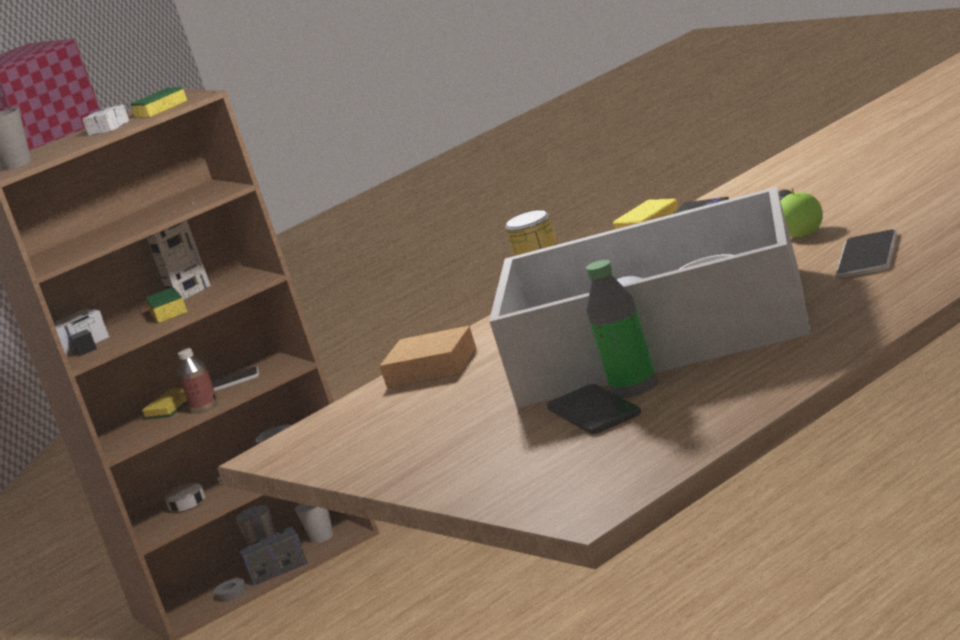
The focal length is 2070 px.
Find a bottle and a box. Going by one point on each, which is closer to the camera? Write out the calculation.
Bottle: at (618, 333), depth: about 250.8 cm
Box: at (428, 357), depth: about 281.2 cm
Compare the depths: 250.8 < 281.2
Closer to the camera: bottle
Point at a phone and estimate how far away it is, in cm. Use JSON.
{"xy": [593, 408], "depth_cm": 251.2}
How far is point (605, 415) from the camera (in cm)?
247.8
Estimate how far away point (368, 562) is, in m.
4.616
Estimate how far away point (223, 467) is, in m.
2.742
